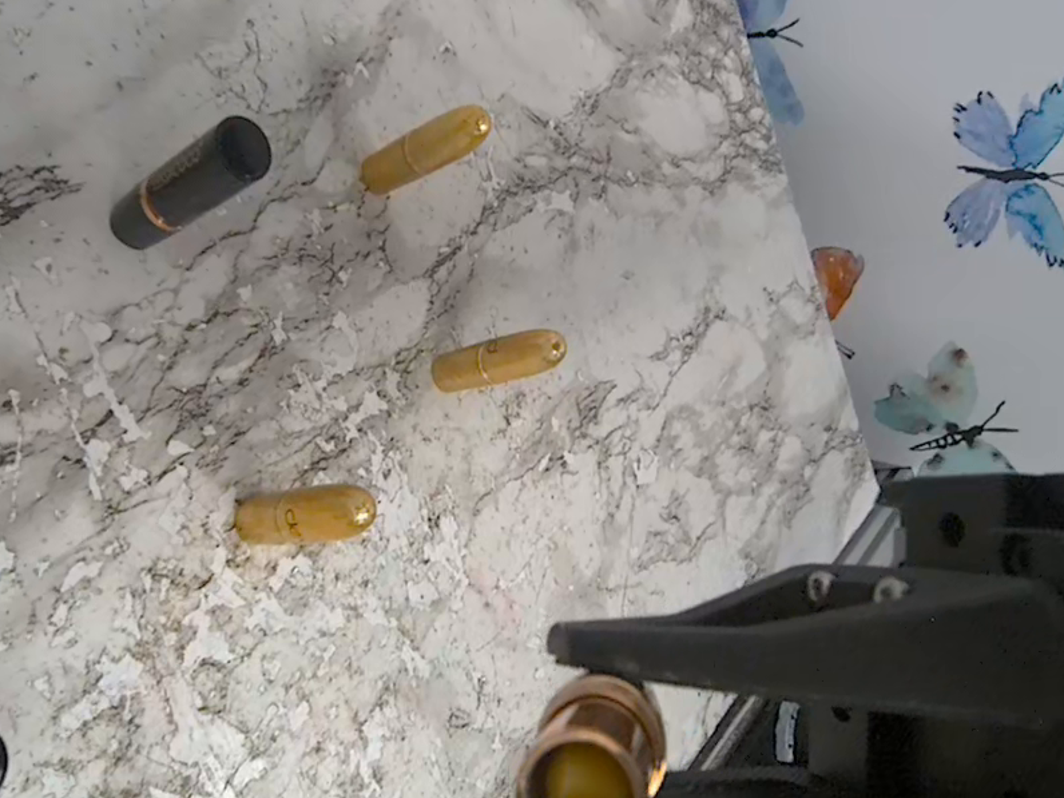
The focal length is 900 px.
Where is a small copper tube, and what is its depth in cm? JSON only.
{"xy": [587, 779], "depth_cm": 13.3}
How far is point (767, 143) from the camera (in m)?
0.701
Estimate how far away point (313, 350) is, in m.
0.379
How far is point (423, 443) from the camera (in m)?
0.414
